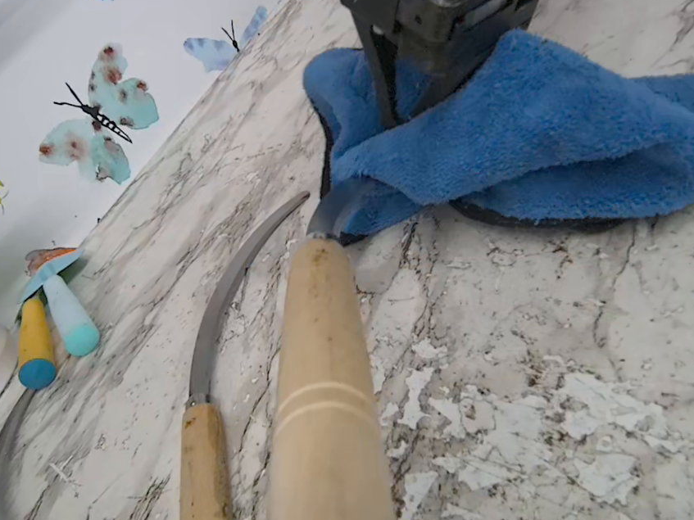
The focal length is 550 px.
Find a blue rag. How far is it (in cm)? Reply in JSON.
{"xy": [541, 128], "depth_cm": 20.5}
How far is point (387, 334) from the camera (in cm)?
27.1
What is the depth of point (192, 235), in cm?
44.2
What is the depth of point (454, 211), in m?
0.299
